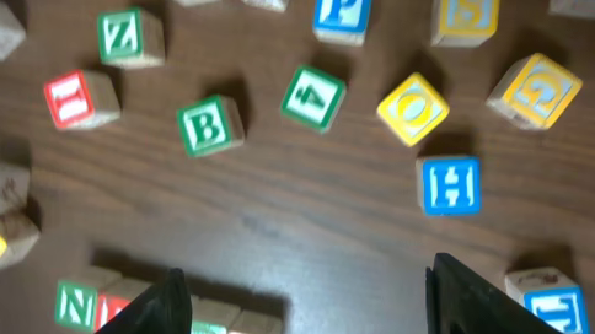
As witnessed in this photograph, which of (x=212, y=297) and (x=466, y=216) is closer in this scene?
(x=466, y=216)

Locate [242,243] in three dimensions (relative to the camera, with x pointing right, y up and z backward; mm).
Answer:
(-38, -53, -278)

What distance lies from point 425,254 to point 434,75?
11.4cm

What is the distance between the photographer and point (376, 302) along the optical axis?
267 mm

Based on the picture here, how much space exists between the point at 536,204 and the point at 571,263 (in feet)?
0.136

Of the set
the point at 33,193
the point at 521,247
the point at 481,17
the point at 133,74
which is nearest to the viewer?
the point at 481,17

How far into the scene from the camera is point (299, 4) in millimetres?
256

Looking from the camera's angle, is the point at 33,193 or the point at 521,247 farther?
the point at 33,193

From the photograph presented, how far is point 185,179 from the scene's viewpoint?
28.1cm

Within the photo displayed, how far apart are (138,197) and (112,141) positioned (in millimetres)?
44

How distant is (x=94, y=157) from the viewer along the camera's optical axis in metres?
0.291

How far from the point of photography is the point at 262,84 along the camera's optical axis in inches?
10.44

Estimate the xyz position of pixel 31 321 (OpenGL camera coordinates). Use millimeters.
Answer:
(-207, -120, -312)

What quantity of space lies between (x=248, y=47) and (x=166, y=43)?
2.34 inches

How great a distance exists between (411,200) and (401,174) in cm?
1.8

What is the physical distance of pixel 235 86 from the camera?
0.881 ft

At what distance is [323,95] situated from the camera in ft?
0.753

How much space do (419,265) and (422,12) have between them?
0.161 meters

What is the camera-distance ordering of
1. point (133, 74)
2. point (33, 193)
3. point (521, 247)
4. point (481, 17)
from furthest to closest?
point (33, 193) → point (133, 74) → point (521, 247) → point (481, 17)

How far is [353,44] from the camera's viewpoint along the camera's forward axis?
252mm

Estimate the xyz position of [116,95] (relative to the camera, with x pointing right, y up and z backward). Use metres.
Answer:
(-0.129, 0.051, -0.282)

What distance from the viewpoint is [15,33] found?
0.926ft
